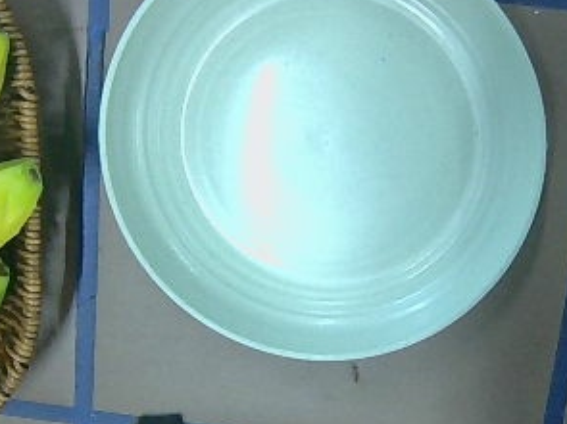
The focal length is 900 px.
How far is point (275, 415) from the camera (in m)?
0.462
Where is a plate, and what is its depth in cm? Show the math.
Pixel: (321, 131)
Edges: (100, 139), (544, 139)
Span in the image = 544 - 100 = 444 px
Physical span ≈ 19.6 cm
Distance = focal length · physical span / span in the image = 900 · 19.6 / 444 = 39.7 cm
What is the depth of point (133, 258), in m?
0.442
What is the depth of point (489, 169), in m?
0.408
